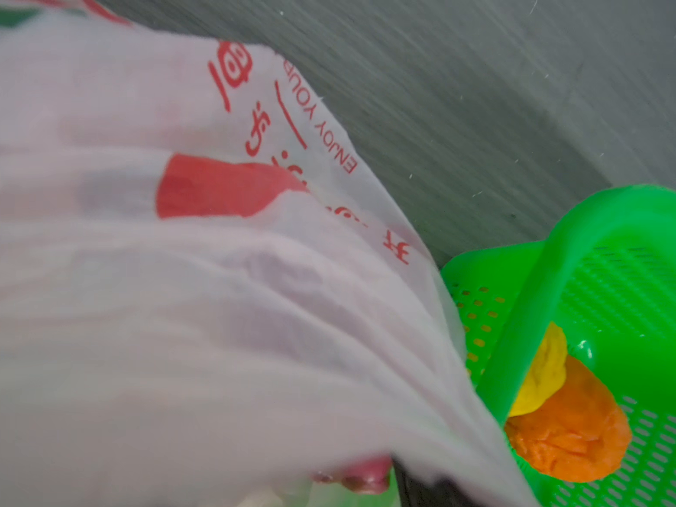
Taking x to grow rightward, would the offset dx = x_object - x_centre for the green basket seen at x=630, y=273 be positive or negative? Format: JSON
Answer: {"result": "positive"}
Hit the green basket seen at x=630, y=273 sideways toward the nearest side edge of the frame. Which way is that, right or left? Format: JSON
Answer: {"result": "right"}
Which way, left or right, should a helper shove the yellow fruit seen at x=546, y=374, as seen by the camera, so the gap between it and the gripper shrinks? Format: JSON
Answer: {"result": "left"}
